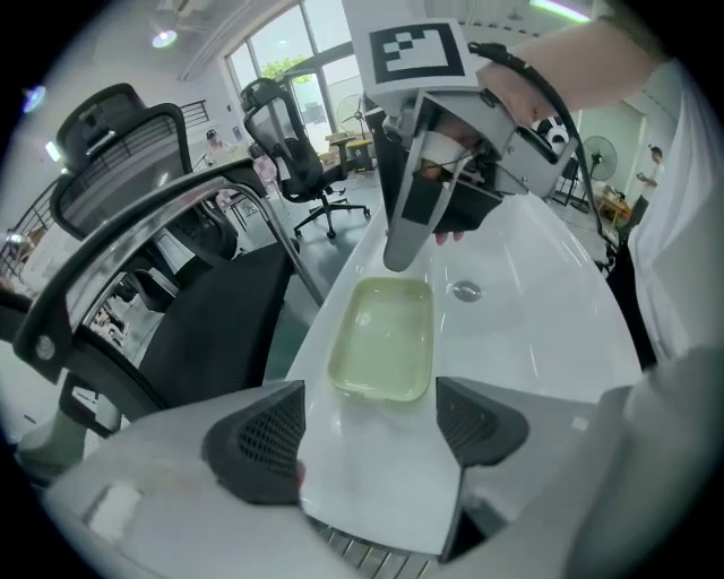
> In three-dimensional space, how far apart are point column 476, row 284 and the dish at pixel column 385, row 340? Answer in inches.
10.5 inches
> From this vantage point, how far off is the dish at pixel column 385, row 340? Answer in inches.
5.8 inches
> Out of point column 387, row 164 and point column 367, row 200, which one is the farther away?
Point column 367, row 200
> How far does the camera sit from point column 459, row 320? Answer in inches.
10.6 inches
> 16 inches — is point column 379, row 153 closer than that to the camera? Reply YES or NO.
YES
